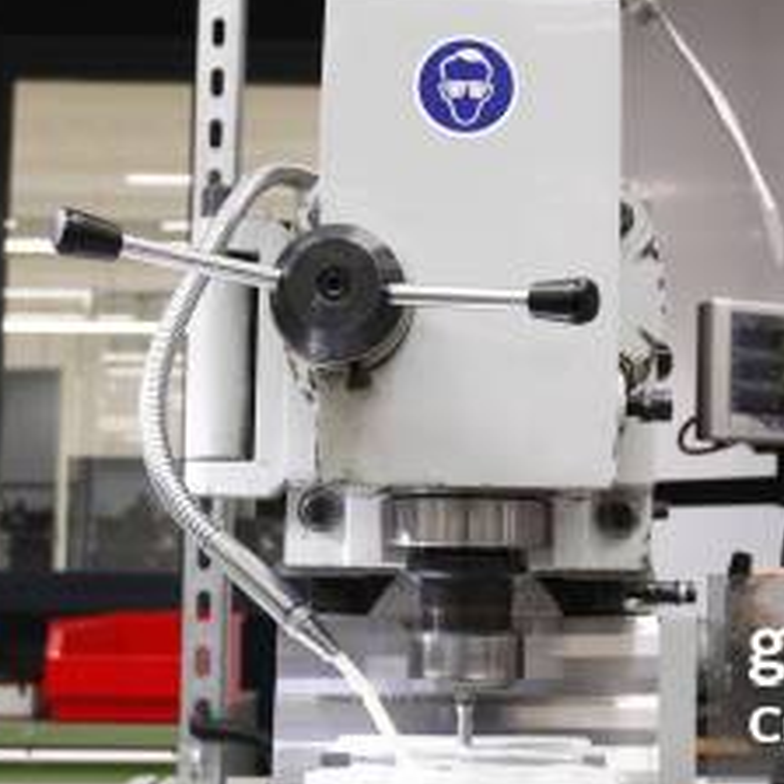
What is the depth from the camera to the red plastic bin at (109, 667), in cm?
241.0
